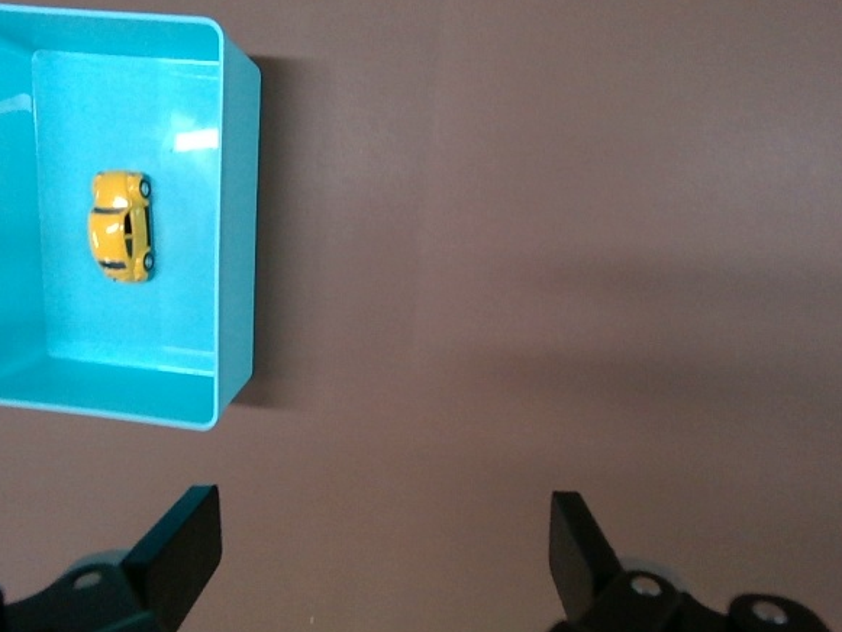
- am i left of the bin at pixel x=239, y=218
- no
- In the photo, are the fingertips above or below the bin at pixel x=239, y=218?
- below
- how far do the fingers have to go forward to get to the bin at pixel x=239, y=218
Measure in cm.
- roughly 33.2 centimeters
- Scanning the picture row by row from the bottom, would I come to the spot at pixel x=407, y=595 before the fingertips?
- yes
